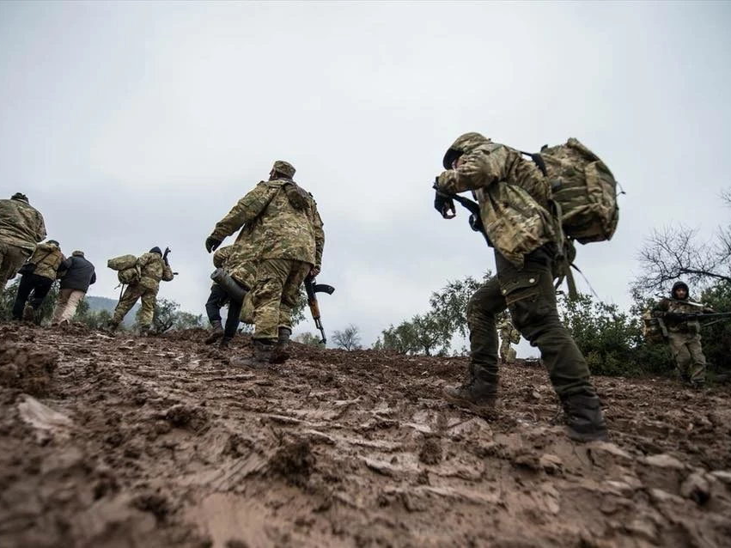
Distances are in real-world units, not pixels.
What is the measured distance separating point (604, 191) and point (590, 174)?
0.48 feet

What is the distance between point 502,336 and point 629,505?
1091 cm

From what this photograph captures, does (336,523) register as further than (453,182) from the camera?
No

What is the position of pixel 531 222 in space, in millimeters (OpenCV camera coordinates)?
(1010, -317, 2160)

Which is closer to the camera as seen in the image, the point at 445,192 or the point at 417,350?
the point at 445,192

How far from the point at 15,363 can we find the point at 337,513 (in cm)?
195

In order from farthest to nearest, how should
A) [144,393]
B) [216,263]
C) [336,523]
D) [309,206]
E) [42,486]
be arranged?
1. [216,263]
2. [309,206]
3. [144,393]
4. [336,523]
5. [42,486]

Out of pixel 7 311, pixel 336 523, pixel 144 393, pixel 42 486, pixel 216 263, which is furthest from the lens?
pixel 7 311

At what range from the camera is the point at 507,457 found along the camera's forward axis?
1769 mm

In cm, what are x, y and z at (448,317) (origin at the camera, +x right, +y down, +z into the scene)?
(532, 275, 2258)

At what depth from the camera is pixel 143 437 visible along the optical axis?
1.54m

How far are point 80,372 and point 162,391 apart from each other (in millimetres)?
801

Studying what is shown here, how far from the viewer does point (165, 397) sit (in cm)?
208

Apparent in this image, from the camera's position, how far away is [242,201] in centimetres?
380

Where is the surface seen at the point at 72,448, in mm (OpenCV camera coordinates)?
(-1016, 607, 1233)

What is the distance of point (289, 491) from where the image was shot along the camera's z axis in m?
1.37

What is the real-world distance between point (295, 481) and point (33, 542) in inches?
31.5

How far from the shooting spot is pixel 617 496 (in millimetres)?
1425

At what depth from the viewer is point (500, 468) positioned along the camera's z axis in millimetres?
1698

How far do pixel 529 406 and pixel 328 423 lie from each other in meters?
1.69

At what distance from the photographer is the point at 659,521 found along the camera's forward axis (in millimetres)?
1292

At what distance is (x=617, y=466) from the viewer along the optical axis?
1625 millimetres
